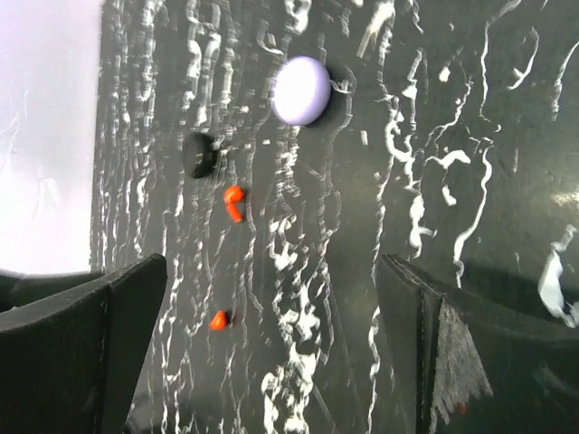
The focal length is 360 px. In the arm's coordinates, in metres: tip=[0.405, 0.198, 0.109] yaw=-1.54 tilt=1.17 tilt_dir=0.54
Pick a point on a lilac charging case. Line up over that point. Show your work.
Lilac charging case: at (302, 88)
Spot straight below the gripper: (399, 253)
Gap right in the image ~ -0.059 m
Gap up in the image ~ 0.116 m
Image right, in the arm's axes = (cos(yaw), sin(yaw)) = (cos(-1.54), sin(-1.54)) = (0.031, -1.000)
Image up, in the arm's axes = (-sin(yaw), cos(yaw)) = (1.000, 0.031)
Move = gap right * image right + gap up * image up = -0.059 * (0.031, -1.000) + 0.116 * (1.000, 0.031) = (0.114, 0.063) m
Target = tip + move = (0.405, 0.198) + (0.114, 0.063) = (0.519, 0.261) m
Length of the move = sqrt(0.114**2 + 0.063**2) = 0.130 m
Already lined up (within 0.02 m)? 0.130 >= 0.02, so no
